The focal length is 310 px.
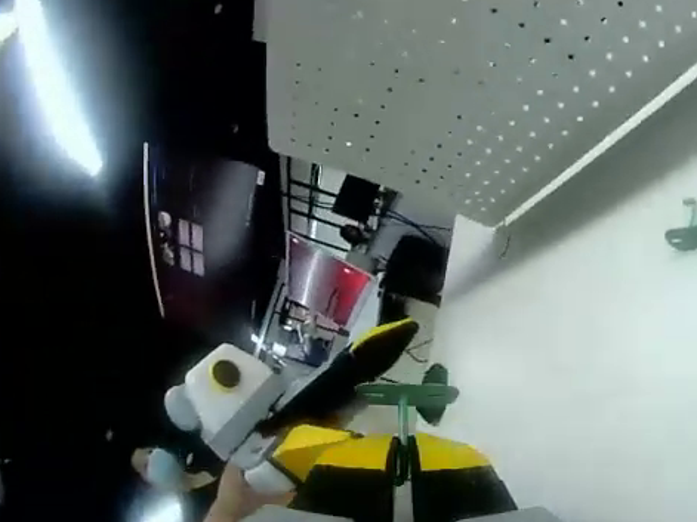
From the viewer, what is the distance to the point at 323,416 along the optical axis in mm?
215

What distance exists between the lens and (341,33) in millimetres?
242

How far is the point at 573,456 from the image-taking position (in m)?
0.164

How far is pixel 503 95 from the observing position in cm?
24.6

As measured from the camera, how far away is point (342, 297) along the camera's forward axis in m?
0.853

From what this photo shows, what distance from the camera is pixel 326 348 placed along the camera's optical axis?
16.405 feet

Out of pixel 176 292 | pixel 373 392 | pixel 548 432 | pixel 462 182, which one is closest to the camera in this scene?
pixel 373 392

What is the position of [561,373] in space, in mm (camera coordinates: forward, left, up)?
(222, -191, -101)

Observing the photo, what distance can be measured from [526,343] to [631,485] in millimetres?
204

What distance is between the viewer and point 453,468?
0.230 feet

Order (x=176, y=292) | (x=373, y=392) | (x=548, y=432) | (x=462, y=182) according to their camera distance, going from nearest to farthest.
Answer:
(x=373, y=392), (x=548, y=432), (x=462, y=182), (x=176, y=292)

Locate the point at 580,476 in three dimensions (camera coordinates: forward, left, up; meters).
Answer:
(0.145, -0.171, -0.165)

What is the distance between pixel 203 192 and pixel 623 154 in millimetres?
749

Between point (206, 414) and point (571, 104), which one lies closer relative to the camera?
point (206, 414)

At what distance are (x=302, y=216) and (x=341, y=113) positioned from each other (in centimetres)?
583.3

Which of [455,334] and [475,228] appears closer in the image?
[455,334]

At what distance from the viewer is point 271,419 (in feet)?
0.671

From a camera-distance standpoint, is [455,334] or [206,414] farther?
[455,334]

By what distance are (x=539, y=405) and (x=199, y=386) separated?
0.975 ft

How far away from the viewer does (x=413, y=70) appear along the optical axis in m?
0.259

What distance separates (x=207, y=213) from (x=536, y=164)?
0.666 m

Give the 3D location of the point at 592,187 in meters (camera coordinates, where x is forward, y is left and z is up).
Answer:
(0.249, -0.251, 0.086)

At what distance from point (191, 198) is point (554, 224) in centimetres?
71.8
